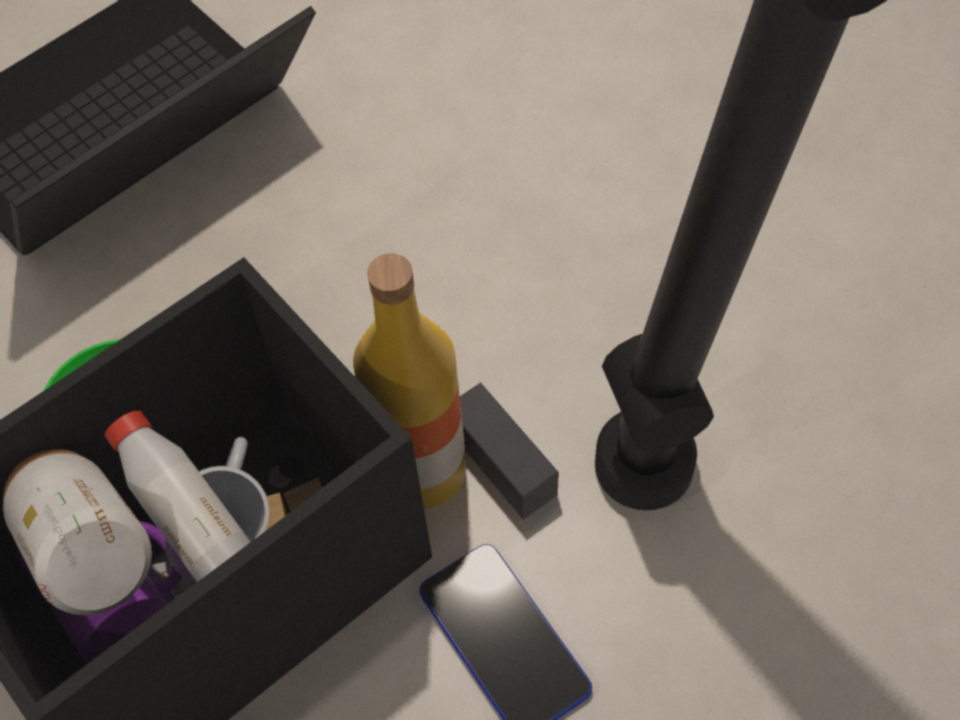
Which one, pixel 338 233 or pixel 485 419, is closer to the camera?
pixel 485 419

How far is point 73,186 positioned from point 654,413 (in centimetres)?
54.2

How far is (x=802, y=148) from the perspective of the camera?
1280 mm

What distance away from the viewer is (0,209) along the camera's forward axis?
125.9 cm

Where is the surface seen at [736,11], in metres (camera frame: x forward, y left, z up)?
(1.375, -0.271, 0.368)

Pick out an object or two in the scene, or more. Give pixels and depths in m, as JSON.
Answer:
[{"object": "bottle", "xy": [175, 496], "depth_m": 0.884}, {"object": "laptop", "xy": [112, 92], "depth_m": 1.330}]

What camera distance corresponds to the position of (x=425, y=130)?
4.288ft

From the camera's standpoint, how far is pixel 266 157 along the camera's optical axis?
4.252 ft

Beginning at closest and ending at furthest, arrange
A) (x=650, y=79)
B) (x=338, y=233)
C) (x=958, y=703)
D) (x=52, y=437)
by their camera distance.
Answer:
1. (x=52, y=437)
2. (x=958, y=703)
3. (x=338, y=233)
4. (x=650, y=79)

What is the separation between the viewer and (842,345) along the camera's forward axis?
1166 millimetres

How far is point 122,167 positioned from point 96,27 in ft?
0.89

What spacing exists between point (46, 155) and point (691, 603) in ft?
2.50

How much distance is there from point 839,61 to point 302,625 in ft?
2.61

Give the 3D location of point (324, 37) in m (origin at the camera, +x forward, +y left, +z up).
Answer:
(1.375, 0.164, 0.341)

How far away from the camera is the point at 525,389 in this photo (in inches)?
45.43

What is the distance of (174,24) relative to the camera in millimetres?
1375

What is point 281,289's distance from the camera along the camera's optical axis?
1.22m

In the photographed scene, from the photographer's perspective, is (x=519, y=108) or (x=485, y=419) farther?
(x=519, y=108)
